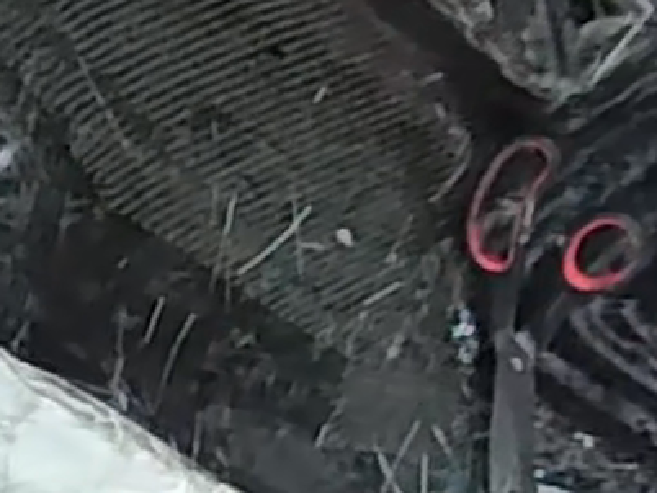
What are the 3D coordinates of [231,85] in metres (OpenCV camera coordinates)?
(-0.043, -0.071, 0.559)

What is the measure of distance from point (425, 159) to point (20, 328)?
0.249 m

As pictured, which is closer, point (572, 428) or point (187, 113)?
point (187, 113)

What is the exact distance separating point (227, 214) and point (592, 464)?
0.964 feet

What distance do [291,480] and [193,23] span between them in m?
0.247

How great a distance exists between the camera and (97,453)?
0.518 m

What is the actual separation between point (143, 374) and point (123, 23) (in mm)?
156

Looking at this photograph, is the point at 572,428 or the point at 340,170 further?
the point at 572,428

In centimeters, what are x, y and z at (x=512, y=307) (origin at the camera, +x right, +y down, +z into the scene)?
(9.6, 3.2, 69.0)

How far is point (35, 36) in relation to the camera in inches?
18.89

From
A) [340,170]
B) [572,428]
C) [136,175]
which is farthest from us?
[572,428]

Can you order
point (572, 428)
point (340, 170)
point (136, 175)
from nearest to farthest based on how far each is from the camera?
1. point (136, 175)
2. point (340, 170)
3. point (572, 428)

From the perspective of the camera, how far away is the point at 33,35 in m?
0.479

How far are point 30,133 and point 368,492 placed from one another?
30.6cm

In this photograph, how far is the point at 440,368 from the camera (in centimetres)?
71.0

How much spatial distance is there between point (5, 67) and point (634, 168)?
0.387 metres

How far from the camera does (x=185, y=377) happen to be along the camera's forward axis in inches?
23.15

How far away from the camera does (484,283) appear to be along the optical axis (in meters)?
0.688

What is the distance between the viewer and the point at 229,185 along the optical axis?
1.903ft

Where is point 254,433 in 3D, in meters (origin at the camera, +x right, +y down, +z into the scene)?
(-0.037, 0.091, 0.630)

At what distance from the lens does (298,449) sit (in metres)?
0.653

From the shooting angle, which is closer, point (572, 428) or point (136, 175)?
point (136, 175)

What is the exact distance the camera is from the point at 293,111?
23.10 inches
